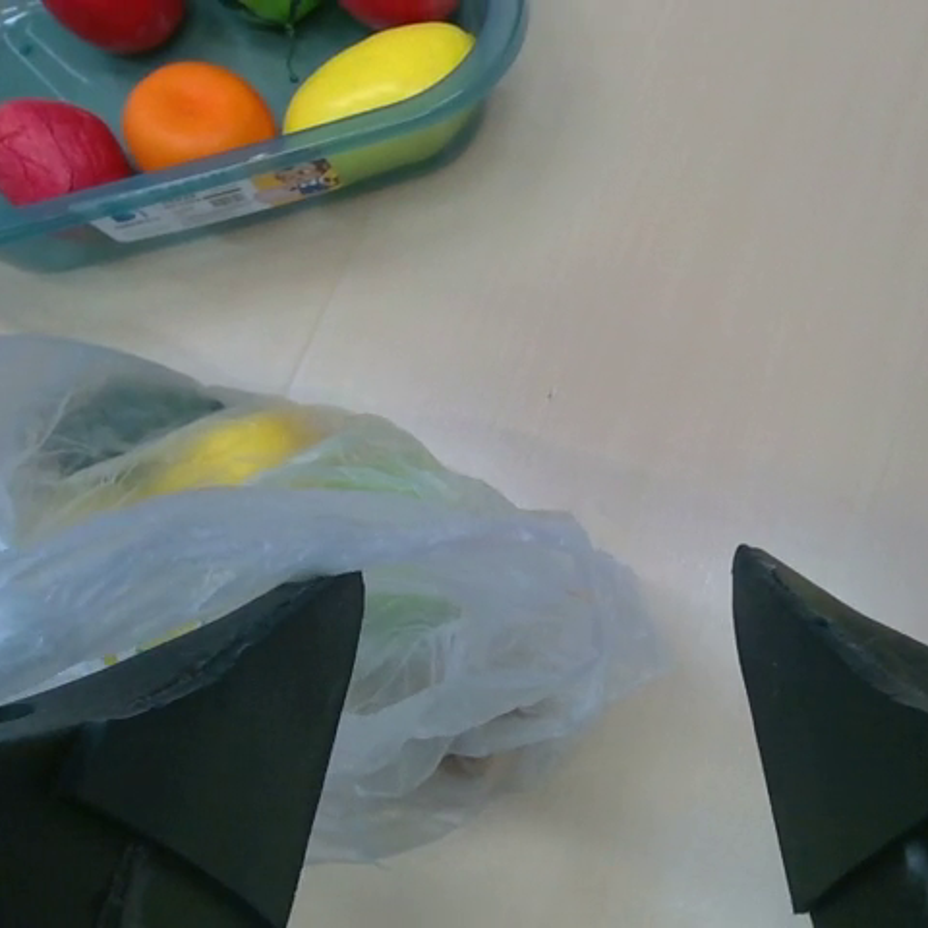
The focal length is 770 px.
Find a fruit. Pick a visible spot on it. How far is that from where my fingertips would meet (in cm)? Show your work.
Where the fingertips would meet: at (545, 568), depth ≈ 14.9 cm
Fruit: at (192, 111), depth ≈ 38.7 cm
Forward = object depth - fingertip depth = 38.7 - 14.9 = 23.8 cm
Right of the fingertips ≈ -18.9 cm
Down from the fingertips ≈ -20.3 cm
Straight-line distance = √(forward² + right² + down²) = √(23.8² + (-18.9)² + (-20.3)²) = 36.5 cm
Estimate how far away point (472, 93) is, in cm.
36.6
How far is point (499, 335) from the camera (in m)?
0.42
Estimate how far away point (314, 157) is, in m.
0.36
